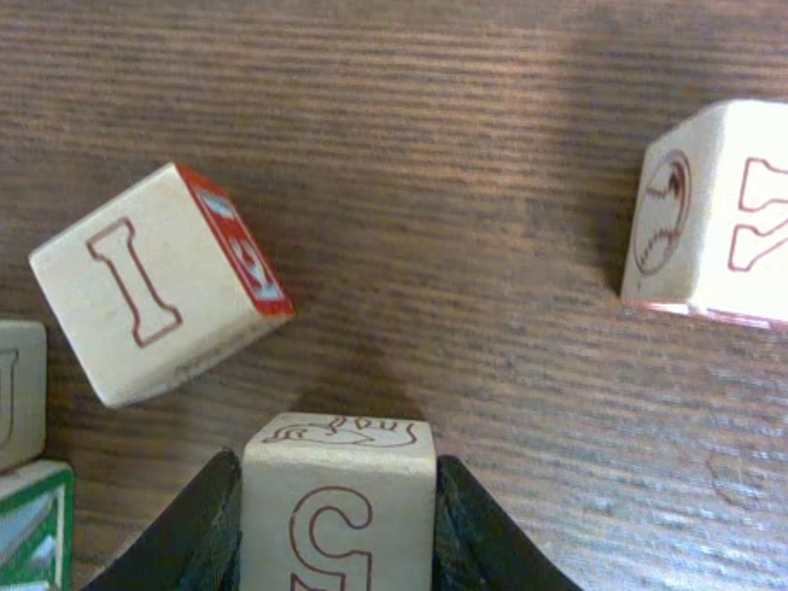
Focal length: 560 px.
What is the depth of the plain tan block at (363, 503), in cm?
8.2
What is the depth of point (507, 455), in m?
0.113
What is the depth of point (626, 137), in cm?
11.2
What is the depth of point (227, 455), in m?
0.090
